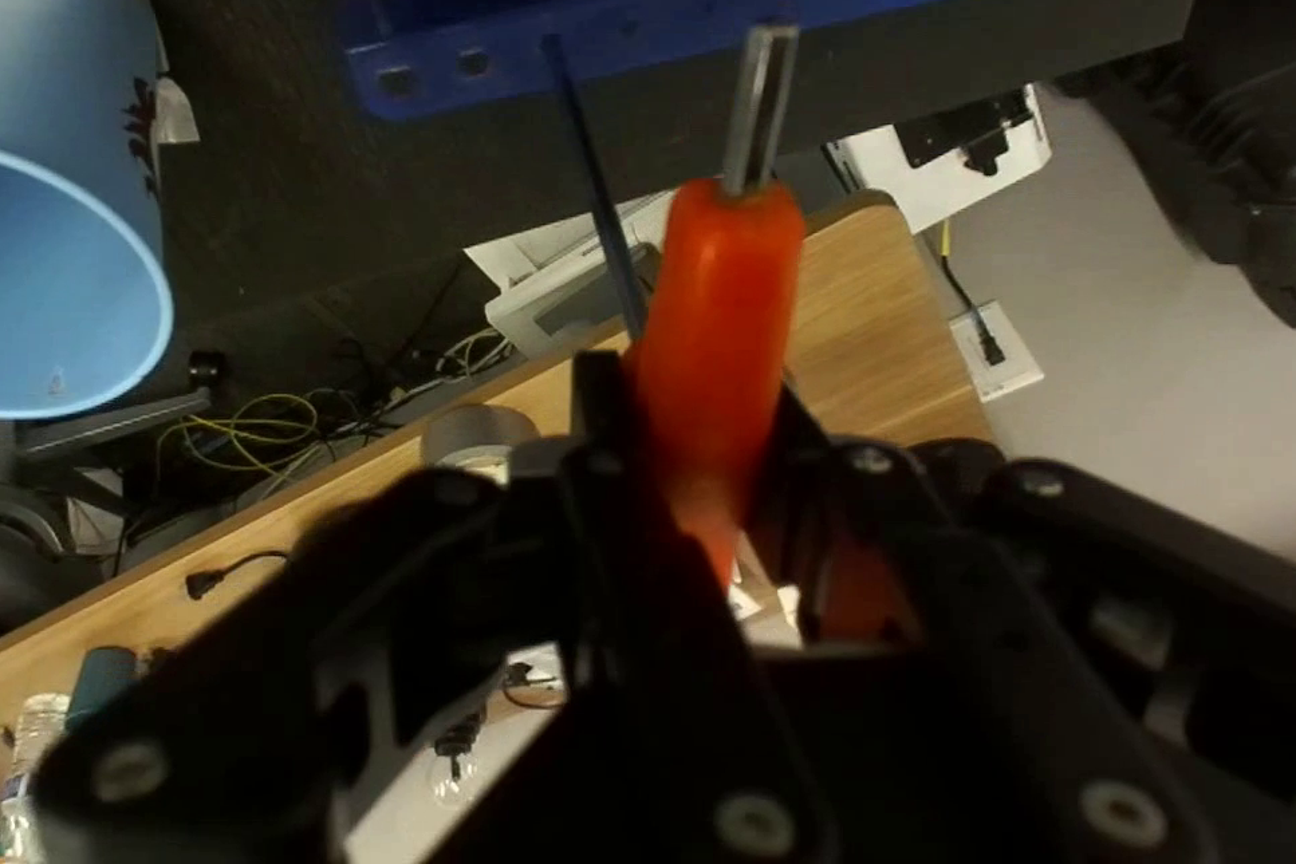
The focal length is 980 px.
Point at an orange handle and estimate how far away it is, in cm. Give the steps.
Position in the image: (708, 352)
Edge pixels: (631, 354), (780, 392)
Apparent span = sqrt((780 - 631)^2 + (392 - 354)^2) = 154 px
True span ≈ 2.2 cm
Distance = focal length * true span / apparent span = 980 * 2.2 / 154 = 14.0 cm
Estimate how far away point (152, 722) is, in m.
0.083
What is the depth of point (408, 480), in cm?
12.0
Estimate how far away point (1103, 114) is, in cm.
127.1
